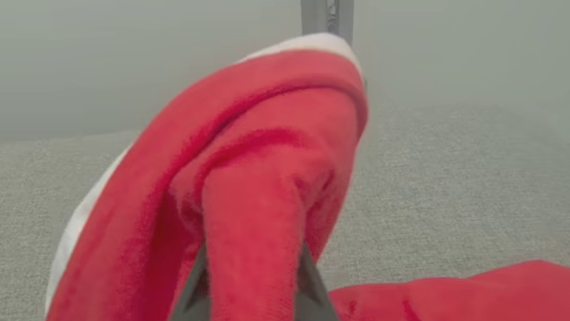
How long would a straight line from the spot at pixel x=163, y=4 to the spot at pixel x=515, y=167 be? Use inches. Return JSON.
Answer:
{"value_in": 17.3}
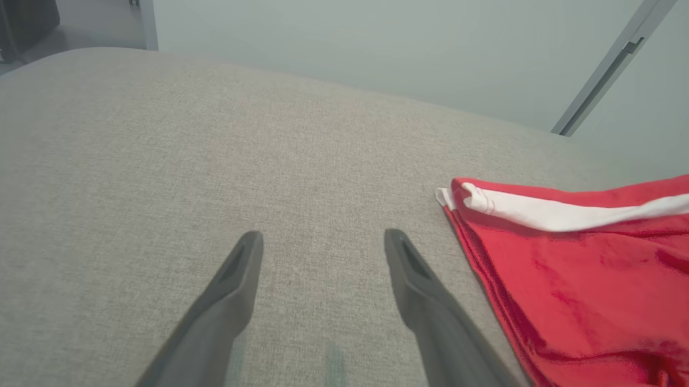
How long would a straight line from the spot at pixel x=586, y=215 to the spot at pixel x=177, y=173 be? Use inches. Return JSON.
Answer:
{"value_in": 11.4}
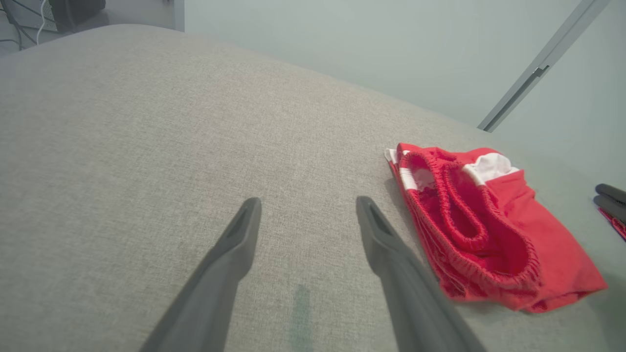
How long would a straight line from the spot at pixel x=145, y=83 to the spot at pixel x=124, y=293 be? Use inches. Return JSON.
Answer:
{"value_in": 8.2}
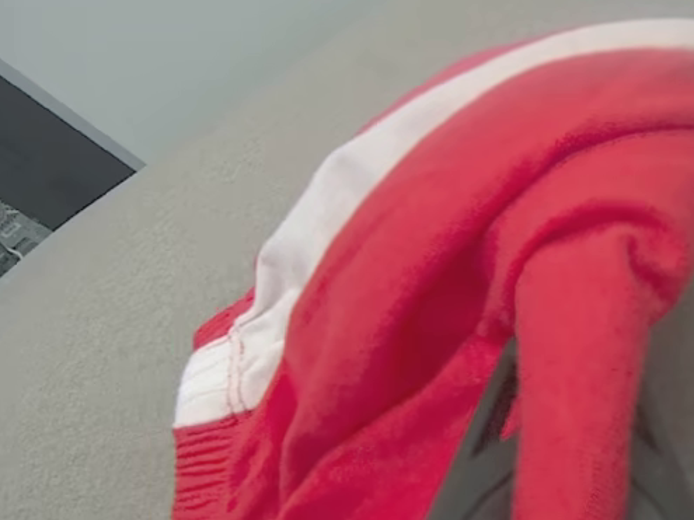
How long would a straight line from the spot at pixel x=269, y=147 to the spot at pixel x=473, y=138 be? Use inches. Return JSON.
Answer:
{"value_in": 11.7}
